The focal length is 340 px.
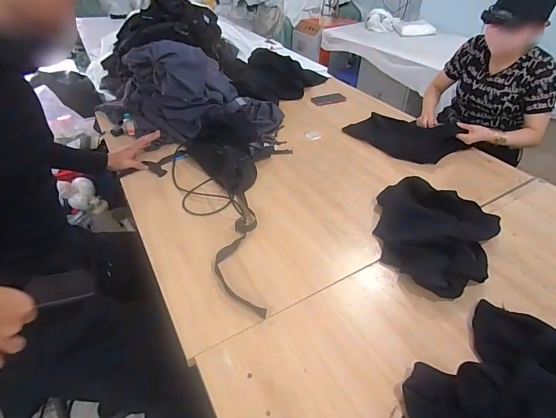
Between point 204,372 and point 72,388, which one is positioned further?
point 72,388

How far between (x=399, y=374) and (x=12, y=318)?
1.990 feet

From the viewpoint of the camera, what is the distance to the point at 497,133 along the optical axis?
113.3cm

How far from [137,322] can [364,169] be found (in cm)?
95.5

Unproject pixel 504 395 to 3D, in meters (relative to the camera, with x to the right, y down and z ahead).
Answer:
(0.337, 0.272, 0.516)

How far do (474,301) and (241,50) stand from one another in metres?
1.584

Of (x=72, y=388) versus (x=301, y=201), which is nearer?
(x=301, y=201)

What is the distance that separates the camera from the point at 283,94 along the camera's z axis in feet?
4.868

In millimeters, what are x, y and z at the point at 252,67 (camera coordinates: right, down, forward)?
(-119, -668, 1530)

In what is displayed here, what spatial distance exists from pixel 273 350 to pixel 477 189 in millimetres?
822

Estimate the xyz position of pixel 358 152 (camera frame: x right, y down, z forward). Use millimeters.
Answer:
(283, -202, 1154)

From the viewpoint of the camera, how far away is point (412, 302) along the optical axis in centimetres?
72.6

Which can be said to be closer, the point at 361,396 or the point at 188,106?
the point at 361,396

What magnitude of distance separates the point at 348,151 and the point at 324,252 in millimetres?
465

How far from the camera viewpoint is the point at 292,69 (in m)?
1.542

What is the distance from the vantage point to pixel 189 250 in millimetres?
838

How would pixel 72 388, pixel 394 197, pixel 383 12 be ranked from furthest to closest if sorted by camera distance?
1. pixel 383 12
2. pixel 72 388
3. pixel 394 197

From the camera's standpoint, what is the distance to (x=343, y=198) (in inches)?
38.79

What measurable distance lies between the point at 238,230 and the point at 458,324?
1.731 ft

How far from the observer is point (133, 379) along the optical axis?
119.9 cm

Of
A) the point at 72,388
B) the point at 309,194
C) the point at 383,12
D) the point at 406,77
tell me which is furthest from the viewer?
the point at 383,12

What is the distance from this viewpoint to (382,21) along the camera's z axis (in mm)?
2399

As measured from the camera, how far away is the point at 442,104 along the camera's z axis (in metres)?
1.906
